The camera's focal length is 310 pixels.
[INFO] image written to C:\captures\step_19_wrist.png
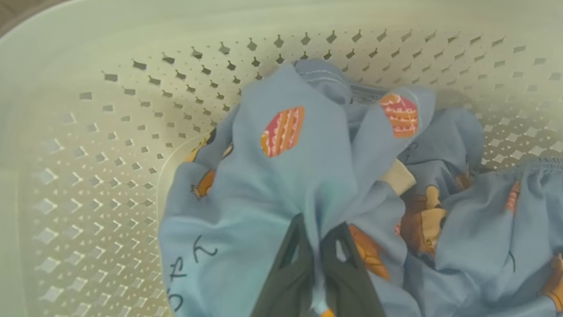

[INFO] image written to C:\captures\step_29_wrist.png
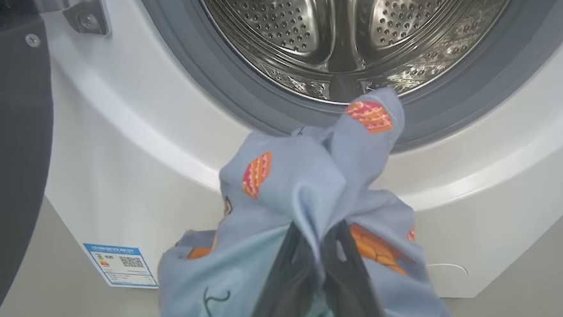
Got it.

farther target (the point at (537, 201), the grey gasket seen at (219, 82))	point at (537, 201)
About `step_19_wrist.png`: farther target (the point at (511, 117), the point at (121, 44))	point at (511, 117)
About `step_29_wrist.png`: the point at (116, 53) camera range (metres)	0.25
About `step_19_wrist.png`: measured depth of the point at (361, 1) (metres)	0.12
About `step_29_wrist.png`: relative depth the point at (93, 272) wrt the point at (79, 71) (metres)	0.26
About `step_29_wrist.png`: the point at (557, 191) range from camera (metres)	0.31
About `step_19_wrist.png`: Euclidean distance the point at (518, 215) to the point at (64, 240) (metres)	0.21
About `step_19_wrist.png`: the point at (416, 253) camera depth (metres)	0.16
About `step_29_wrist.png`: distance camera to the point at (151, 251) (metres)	0.41
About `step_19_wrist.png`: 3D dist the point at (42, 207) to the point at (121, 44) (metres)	0.07
